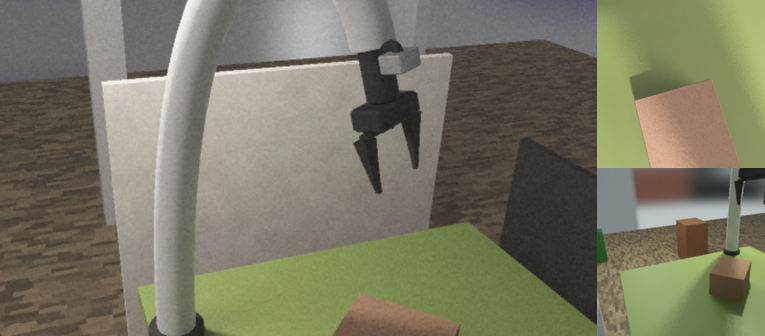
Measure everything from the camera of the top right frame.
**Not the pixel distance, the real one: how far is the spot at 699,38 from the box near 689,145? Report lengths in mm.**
Somewhere around 223 mm.

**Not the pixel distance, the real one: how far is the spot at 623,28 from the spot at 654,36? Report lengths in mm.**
Somewhere around 62 mm.

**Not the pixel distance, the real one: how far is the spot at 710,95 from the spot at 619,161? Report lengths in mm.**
Somewhere around 197 mm.

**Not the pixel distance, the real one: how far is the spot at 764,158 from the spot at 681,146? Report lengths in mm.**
Somewhere around 156 mm.

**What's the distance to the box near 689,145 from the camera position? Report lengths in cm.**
38.1 cm or so.

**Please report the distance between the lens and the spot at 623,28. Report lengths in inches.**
Around 21.2 in.

